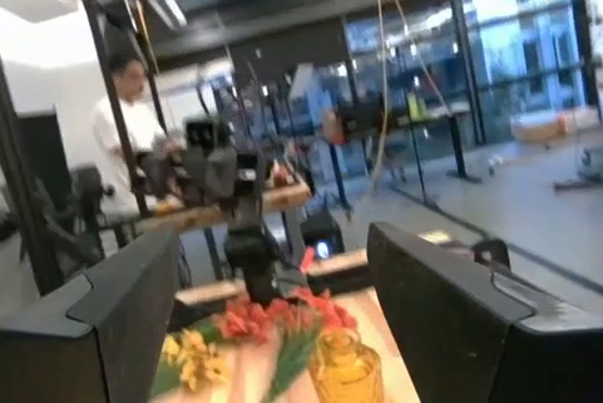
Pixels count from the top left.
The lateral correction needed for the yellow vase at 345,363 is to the right.
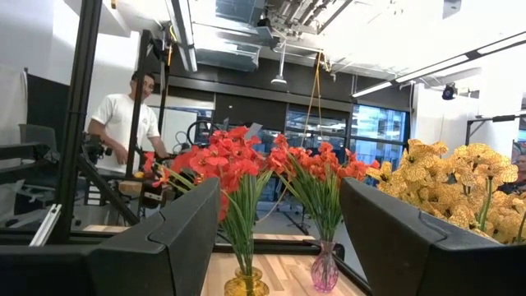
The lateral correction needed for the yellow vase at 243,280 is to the left.
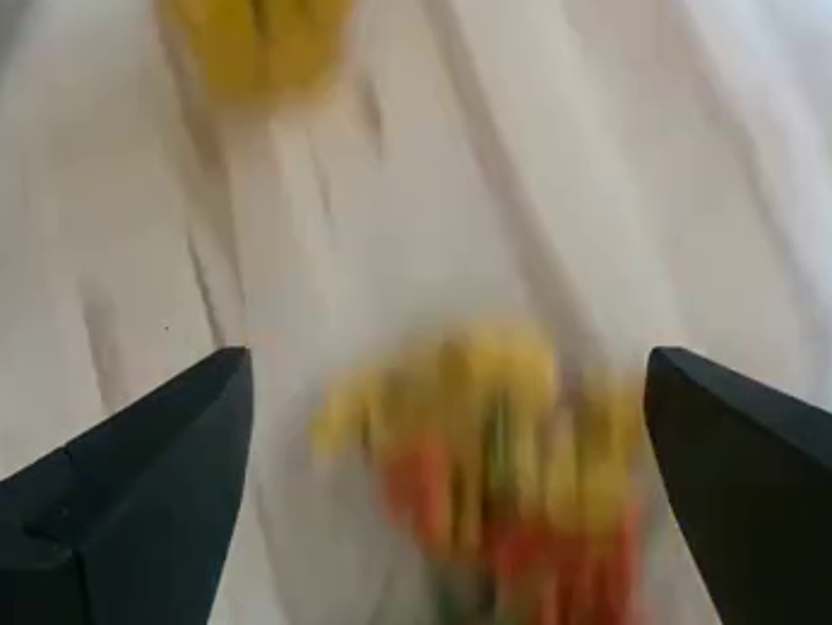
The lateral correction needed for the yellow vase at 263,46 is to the left.
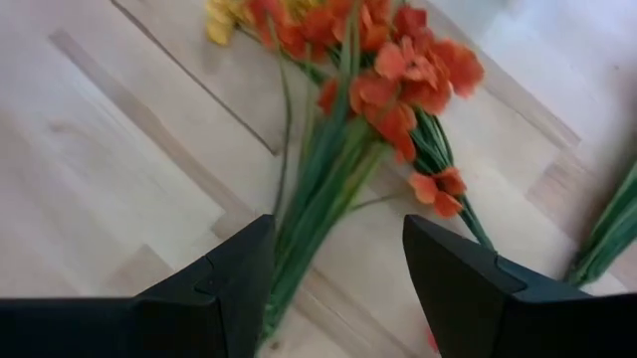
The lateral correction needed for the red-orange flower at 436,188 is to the right.
